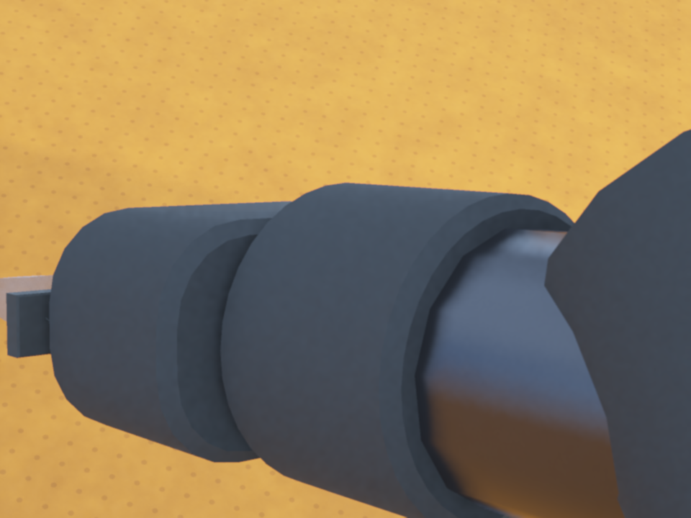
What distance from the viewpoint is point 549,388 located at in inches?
8.91

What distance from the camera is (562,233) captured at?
0.832ft

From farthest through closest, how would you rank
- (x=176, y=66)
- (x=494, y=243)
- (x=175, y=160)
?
1. (x=176, y=66)
2. (x=175, y=160)
3. (x=494, y=243)

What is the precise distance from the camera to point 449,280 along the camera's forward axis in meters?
0.253

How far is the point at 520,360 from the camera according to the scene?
0.232 metres

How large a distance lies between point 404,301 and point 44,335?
110 mm

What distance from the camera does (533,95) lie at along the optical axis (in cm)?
200.2

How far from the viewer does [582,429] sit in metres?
0.221

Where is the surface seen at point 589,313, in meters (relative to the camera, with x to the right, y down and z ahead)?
(0.040, 0.009, 0.219)

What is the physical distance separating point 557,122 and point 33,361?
0.875 meters

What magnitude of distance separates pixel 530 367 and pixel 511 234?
38mm

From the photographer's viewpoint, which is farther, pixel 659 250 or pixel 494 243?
pixel 494 243

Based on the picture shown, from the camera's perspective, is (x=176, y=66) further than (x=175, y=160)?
Yes

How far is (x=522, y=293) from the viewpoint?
0.239 meters

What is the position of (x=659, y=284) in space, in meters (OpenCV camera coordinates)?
(0.049, 0.004, 0.206)

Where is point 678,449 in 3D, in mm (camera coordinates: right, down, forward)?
(50, 28, 197)

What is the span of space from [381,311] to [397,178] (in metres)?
1.575

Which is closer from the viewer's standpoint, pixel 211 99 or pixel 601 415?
pixel 601 415

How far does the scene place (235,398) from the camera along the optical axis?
286 mm

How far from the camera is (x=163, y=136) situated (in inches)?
70.52

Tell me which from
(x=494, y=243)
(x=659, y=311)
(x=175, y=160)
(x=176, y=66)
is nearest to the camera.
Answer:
(x=659, y=311)

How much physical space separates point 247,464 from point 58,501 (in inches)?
8.21

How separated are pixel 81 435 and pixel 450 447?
124.9 cm
